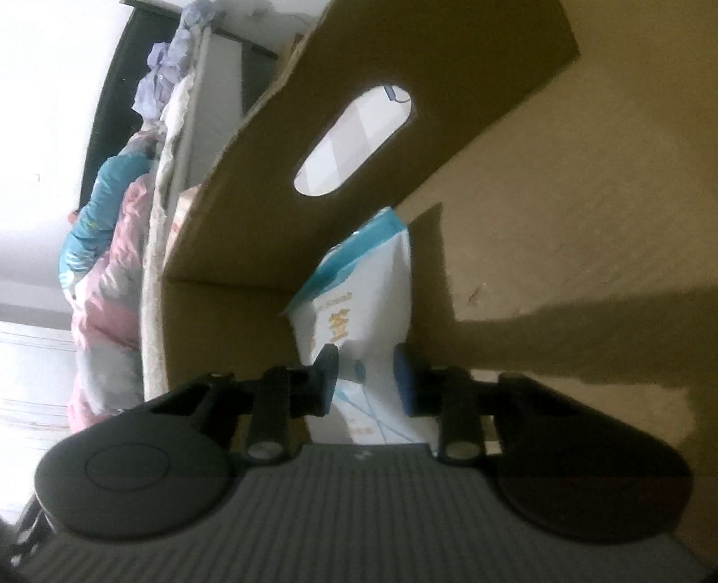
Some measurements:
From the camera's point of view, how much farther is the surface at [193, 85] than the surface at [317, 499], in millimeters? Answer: 826mm.
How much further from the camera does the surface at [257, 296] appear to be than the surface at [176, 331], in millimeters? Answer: 48mm.
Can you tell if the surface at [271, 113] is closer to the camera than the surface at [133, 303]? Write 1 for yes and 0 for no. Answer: 1
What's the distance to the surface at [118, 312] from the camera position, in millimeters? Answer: 704mm.
